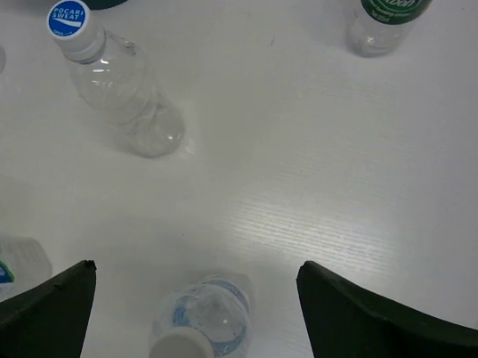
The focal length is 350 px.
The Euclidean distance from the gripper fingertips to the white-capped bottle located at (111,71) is 174 millimetres.
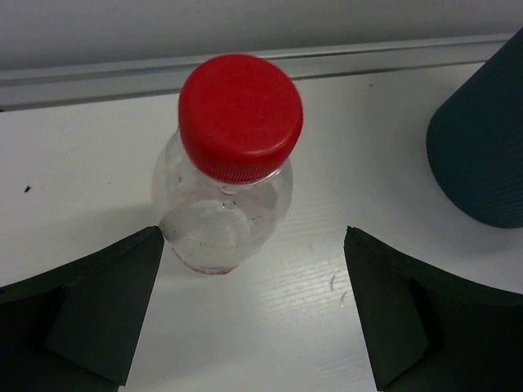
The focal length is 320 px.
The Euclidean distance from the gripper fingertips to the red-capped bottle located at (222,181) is 61 millimetres.
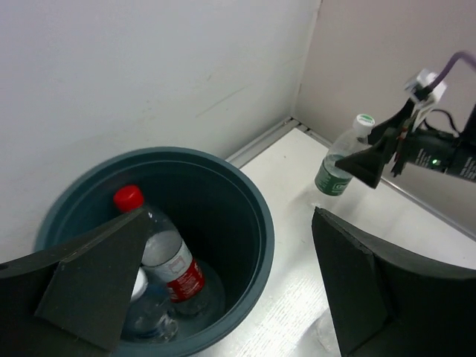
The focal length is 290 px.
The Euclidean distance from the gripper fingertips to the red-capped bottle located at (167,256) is 206 millimetres.
